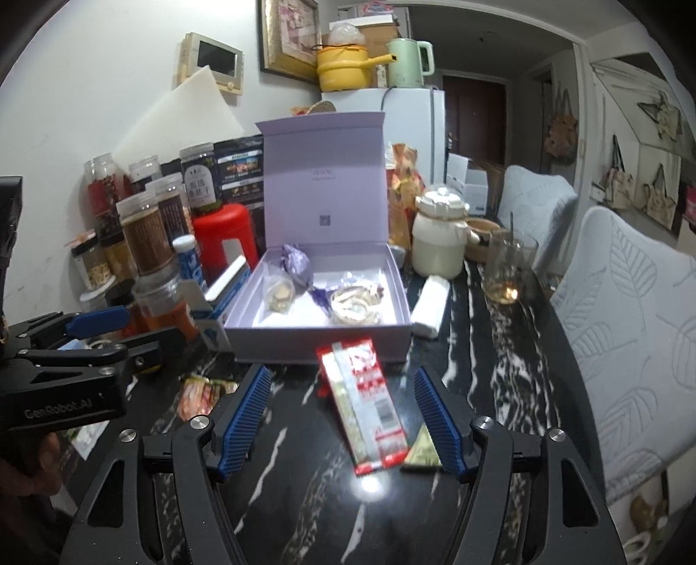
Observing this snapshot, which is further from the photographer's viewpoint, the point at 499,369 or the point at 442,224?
the point at 442,224

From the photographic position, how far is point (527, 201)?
0.629 metres

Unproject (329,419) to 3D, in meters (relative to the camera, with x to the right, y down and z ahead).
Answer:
(-0.013, 0.127, 0.255)

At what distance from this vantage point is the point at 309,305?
0.417 metres

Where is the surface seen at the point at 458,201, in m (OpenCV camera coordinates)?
(0.188, -0.154, 0.385)

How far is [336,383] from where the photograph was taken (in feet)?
0.825

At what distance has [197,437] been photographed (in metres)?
0.069

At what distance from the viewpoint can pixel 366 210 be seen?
450 mm

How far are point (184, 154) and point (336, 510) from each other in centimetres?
48.2

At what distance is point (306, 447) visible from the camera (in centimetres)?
22.8

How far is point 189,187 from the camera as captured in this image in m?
0.341

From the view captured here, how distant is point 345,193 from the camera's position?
0.445 meters

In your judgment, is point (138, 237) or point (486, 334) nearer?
point (138, 237)

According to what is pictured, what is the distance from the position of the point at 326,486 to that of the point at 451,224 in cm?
39.1

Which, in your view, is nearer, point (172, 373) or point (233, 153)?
point (172, 373)

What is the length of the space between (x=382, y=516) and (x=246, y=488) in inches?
4.88

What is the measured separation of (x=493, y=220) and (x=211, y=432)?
92.9cm
